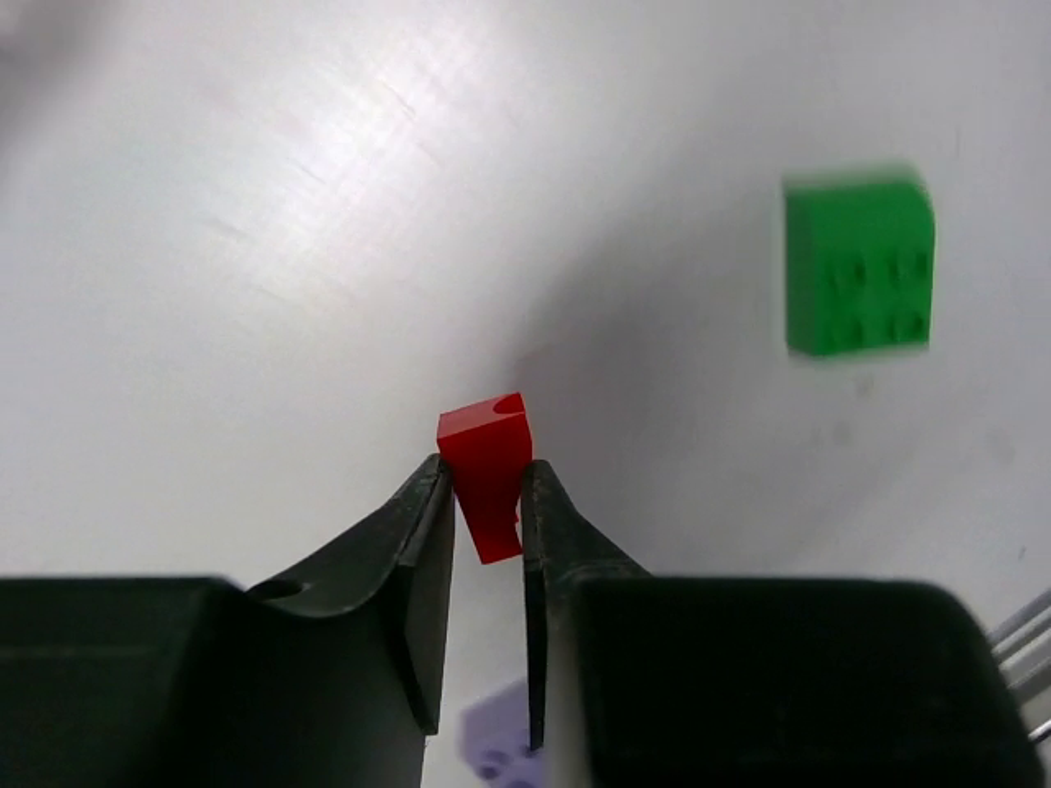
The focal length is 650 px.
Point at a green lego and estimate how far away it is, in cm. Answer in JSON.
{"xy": [859, 233], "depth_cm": 16.2}
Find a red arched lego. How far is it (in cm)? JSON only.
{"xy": [483, 435], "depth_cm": 13.9}
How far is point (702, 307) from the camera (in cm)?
18.5
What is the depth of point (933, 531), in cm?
20.9
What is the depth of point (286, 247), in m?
0.18
